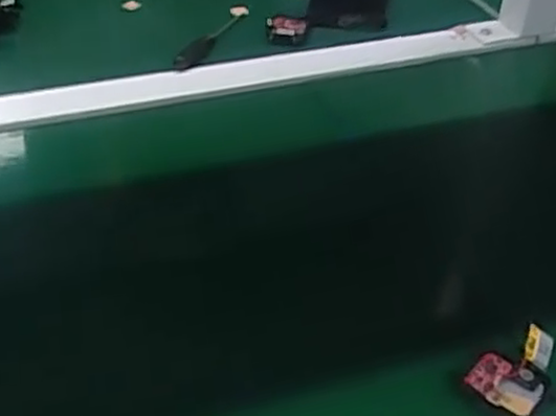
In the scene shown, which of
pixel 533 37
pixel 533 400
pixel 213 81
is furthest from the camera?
pixel 533 37

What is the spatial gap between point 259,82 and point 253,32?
0.077m

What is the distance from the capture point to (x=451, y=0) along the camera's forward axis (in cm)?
81.0

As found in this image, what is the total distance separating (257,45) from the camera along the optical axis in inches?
27.37

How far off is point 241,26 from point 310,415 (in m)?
0.400

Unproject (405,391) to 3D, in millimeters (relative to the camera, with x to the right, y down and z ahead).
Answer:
(71, 102, 423)

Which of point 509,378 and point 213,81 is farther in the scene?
point 213,81

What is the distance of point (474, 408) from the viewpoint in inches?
15.90

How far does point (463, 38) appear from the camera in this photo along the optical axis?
2.360ft

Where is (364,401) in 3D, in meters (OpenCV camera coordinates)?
(0.049, 0.110, 0.433)

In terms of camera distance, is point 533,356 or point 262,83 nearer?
point 533,356

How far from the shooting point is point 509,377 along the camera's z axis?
1.335 feet

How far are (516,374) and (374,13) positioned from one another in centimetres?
44.3

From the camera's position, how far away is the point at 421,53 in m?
0.690

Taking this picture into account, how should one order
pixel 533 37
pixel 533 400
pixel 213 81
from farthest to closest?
pixel 533 37 > pixel 213 81 > pixel 533 400

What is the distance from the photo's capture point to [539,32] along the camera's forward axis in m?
0.728

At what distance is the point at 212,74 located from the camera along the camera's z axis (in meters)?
0.653

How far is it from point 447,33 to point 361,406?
419 millimetres

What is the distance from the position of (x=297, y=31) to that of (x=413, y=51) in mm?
109

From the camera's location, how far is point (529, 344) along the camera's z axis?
41.4 cm

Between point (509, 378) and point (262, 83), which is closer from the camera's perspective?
point (509, 378)

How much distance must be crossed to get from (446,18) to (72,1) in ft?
1.241

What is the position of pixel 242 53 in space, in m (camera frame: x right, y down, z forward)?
(-0.032, -0.139, 0.686)
